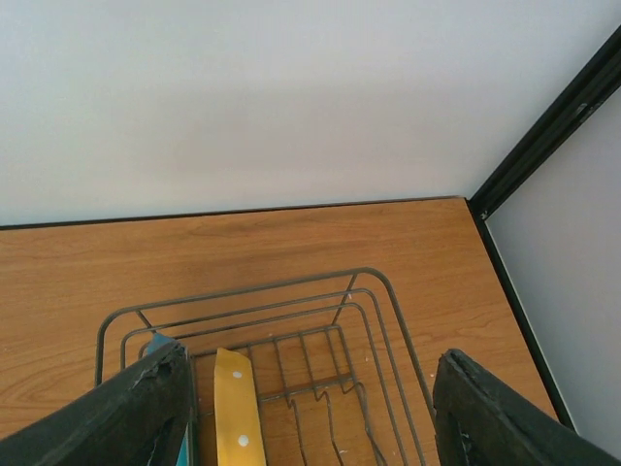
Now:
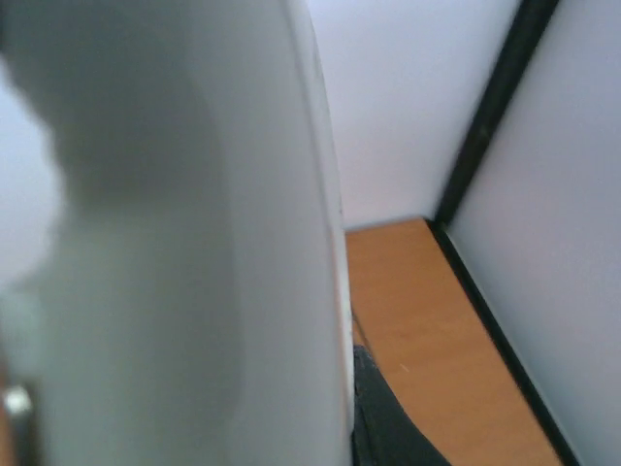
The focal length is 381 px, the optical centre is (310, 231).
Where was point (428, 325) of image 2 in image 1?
[461, 328]
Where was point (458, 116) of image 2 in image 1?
[550, 83]
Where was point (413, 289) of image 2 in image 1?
[448, 283]
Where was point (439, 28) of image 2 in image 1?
out of view
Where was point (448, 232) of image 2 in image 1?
[486, 220]
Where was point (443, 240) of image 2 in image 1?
[481, 228]
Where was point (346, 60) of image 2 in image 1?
out of view
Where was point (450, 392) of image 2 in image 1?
hidden
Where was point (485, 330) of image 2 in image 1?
[524, 341]
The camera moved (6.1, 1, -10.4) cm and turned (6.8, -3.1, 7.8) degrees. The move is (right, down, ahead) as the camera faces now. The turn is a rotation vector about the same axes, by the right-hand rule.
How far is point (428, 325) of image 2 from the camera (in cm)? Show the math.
Match in image 1: (461, 328)
Lens distortion: small
Corrected for the turn = (461, 328) rotated by (-6.8, 3.1, -7.8) degrees = (507, 356)
Shift in x = 507 - 428 = 79 px
Pixels from centre = 507 - 310 = 197 px
Depth = (focal length * move right - pixels from centre * move ahead) / shift = (381 * 6.1 - 197 * (-10.4)) / 79 = (2324.1 - (-2048.8)) / 79 = 4372.9 / 79 = 55.4 cm
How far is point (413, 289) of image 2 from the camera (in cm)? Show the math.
Match in image 1: (448, 283)
Lens distortion: small
Corrected for the turn = (448, 283) rotated by (-6.8, 3.1, -7.8) degrees = (484, 310)
Shift in x = 484 - 413 = 71 px
Pixels from centre = 484 - 310 = 174 px
Depth = (focal length * move right - pixels from centre * move ahead) / shift = (381 * 6.1 - 174 * (-10.4)) / 71 = (2324.1 - (-1809.6)) / 71 = 4133.7 / 71 = 58.2 cm
